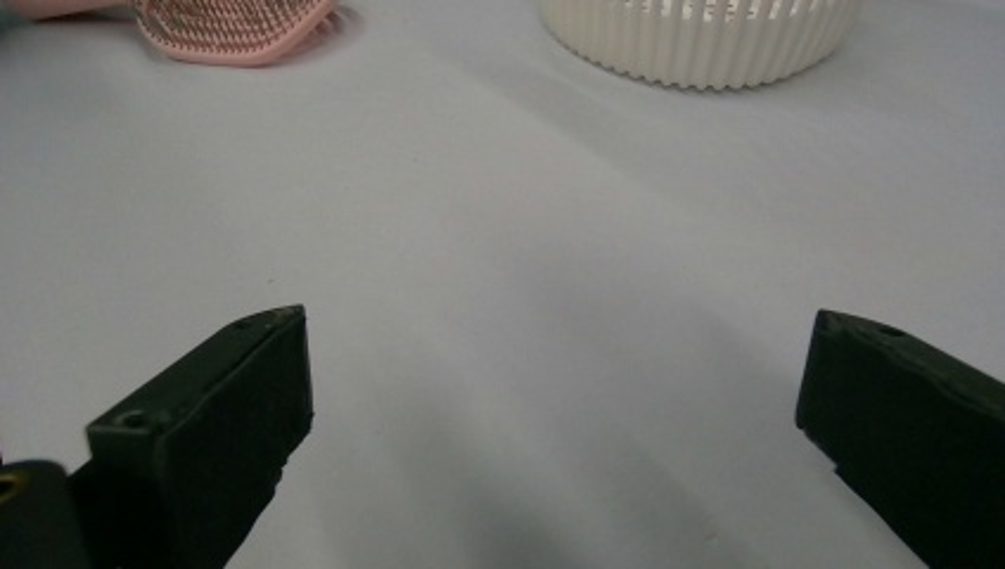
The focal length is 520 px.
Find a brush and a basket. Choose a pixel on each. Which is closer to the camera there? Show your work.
Brush: pixel (238, 24), depth ≈ 27.6 cm
Basket: pixel (698, 41), depth ≈ 19.8 cm
Depths: 19.8 < 27.6
Closer to the camera: basket
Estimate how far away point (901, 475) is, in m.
0.07
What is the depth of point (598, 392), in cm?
14.1
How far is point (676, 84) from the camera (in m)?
0.22
